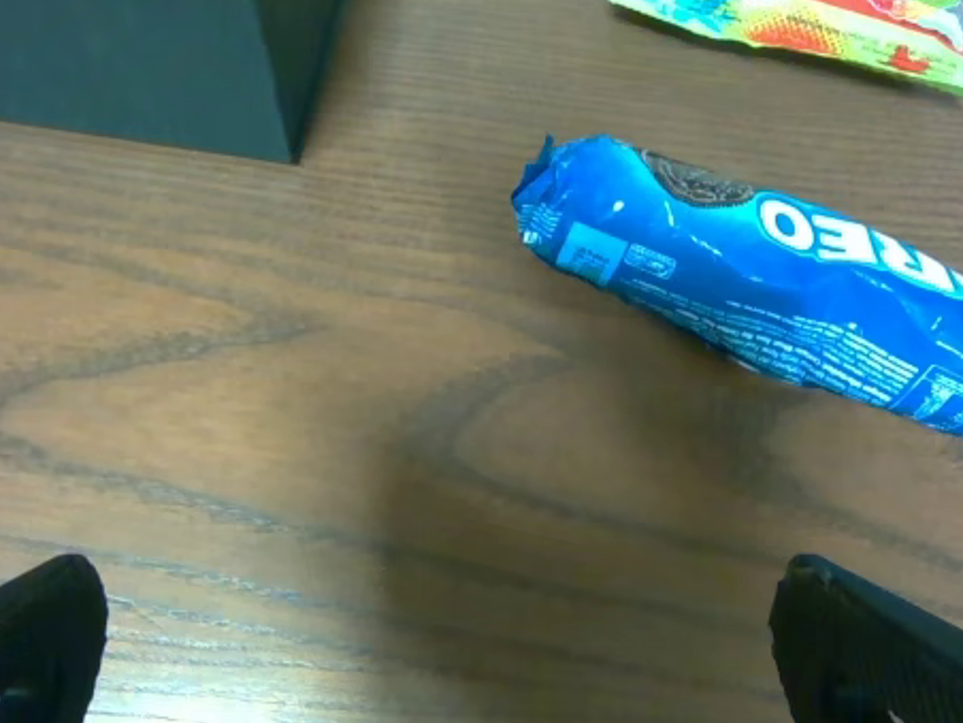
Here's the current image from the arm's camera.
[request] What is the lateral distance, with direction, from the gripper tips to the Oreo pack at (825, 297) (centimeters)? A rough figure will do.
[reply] right 11 centimeters
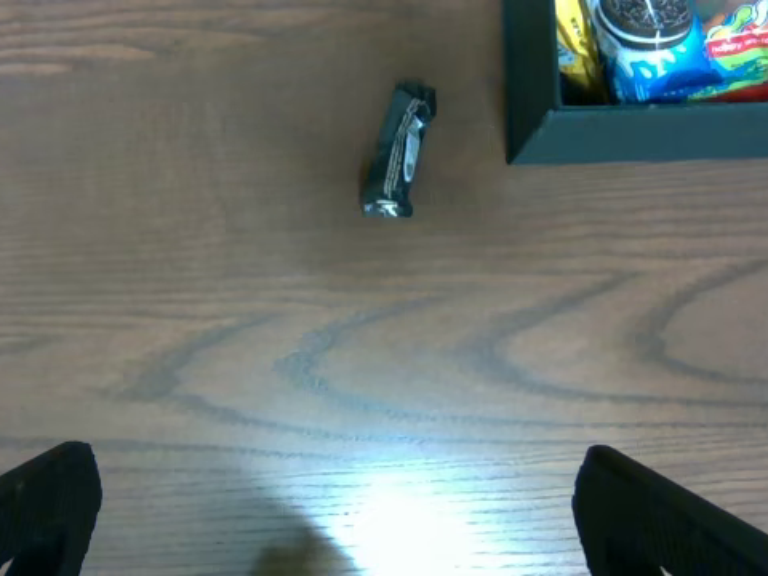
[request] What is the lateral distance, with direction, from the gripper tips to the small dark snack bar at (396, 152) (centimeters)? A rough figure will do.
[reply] right 4 centimeters
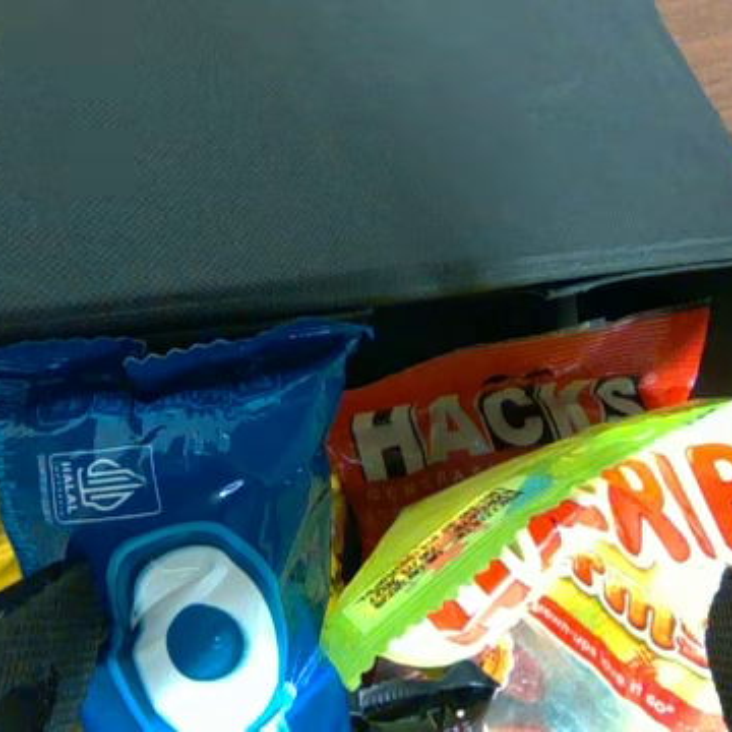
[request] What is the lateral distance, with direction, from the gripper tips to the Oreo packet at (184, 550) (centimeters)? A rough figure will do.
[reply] left 3 centimeters
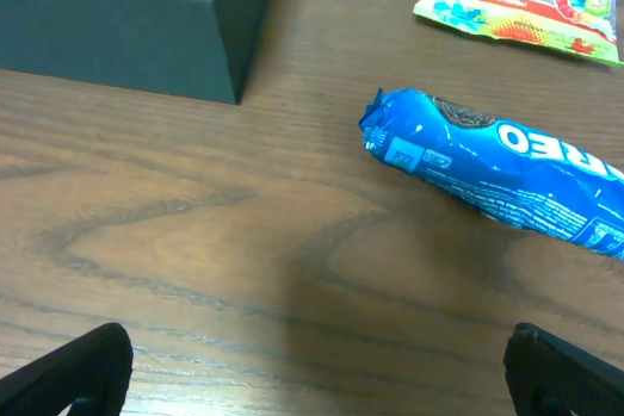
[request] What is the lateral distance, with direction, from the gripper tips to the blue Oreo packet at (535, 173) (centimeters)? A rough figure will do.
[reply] right 11 centimeters
